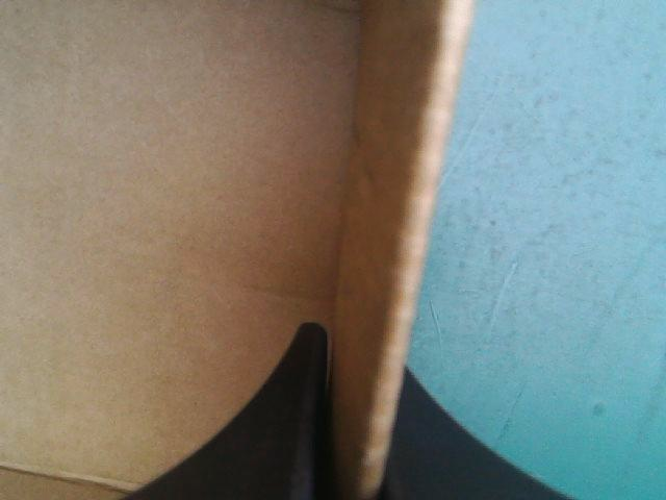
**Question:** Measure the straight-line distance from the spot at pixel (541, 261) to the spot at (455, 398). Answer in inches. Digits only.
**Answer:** 2.5

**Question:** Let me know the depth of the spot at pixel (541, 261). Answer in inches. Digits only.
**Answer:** 7.9

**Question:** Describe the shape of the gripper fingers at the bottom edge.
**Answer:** Tapered, narrowing towards the tips

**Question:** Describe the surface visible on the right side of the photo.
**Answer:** It is a flat blue-green surface with scratches and small dark specks.

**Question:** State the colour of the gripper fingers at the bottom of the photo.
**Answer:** The gripper fingers are black.

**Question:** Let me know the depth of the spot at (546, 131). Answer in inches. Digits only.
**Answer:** 7.7

